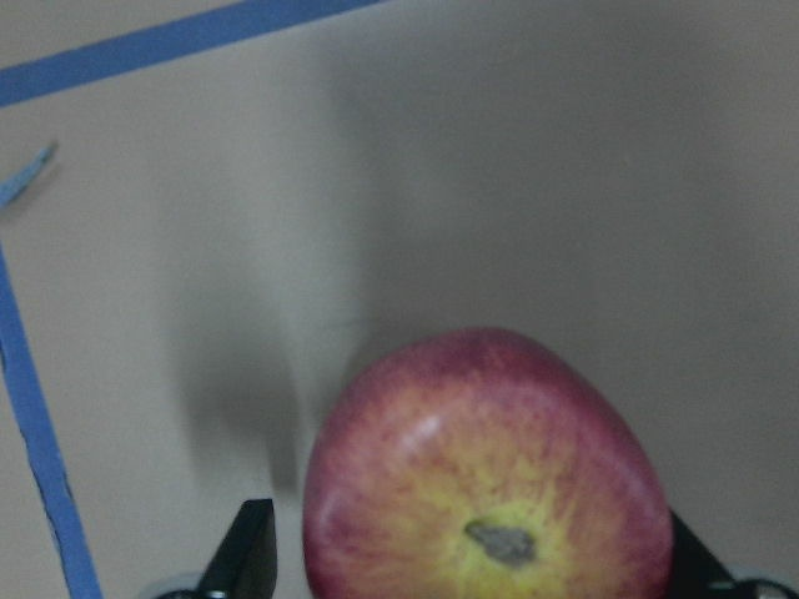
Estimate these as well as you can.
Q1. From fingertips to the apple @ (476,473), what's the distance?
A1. 6.8 cm

